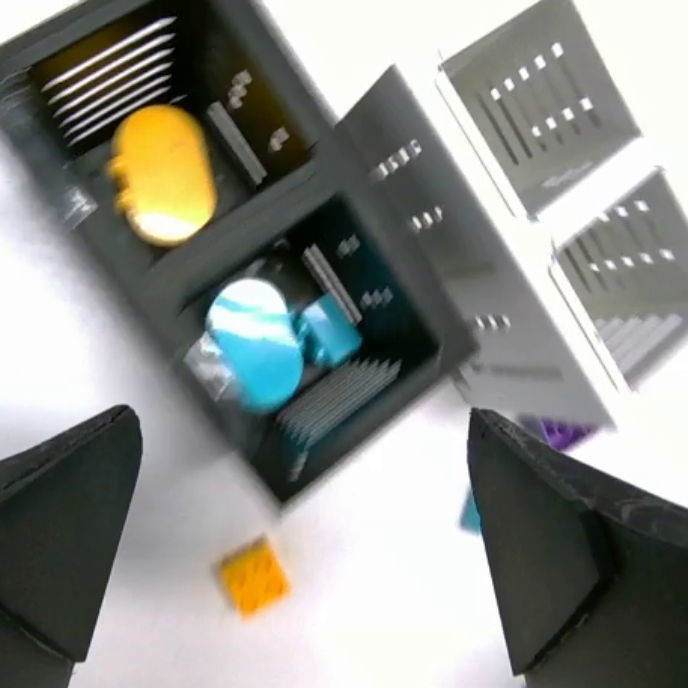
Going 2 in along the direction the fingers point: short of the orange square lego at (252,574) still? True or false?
false
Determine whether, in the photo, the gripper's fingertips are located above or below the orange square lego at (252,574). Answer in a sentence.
The gripper's fingertips appear above the orange square lego at (252,574) in the photo.
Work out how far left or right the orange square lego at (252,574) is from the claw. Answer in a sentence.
The TCP must translate sideways to align with the orange square lego at (252,574), by 3.5 cm to the left.
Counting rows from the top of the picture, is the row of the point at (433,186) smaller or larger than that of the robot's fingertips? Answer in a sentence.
The row number is smaller for the point at (433,186).
